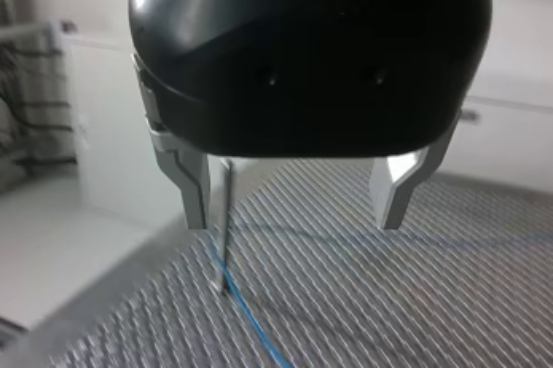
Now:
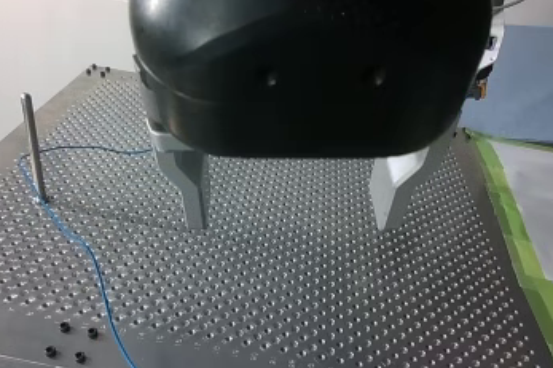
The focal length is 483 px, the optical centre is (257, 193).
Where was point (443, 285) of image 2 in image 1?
out of view
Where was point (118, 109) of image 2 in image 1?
[306, 182]
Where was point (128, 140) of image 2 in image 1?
[320, 221]
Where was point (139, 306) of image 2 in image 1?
out of view
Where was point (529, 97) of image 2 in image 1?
out of view
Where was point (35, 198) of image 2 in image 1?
[214, 284]
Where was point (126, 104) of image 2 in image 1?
[315, 177]
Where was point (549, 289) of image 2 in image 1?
out of view
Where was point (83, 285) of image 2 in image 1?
out of view
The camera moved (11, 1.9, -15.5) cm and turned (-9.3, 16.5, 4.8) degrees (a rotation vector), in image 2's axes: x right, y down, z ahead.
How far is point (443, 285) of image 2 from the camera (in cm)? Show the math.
In image 1: out of view, so can't triangulate
Estimated depth ≈ 62.6 cm
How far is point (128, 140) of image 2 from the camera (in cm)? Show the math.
In image 1: (320, 221)
Lens distortion: small
Corrected for the turn = (320, 221) rotated by (9.3, -16.5, -4.8) degrees = (179, 142)
Disparity in x = 179 − 128 = 51 px
Pixels from centre = 179 − 257 = -78 px
Depth = (focal length × move right − pixels from centre × move ahead) ÷ disparity = (483 × 11 − (-78) × (-15.5)) ÷ 51 = (5313 − 1209) ÷ 51 = 4104 ÷ 51 = 80.5 cm
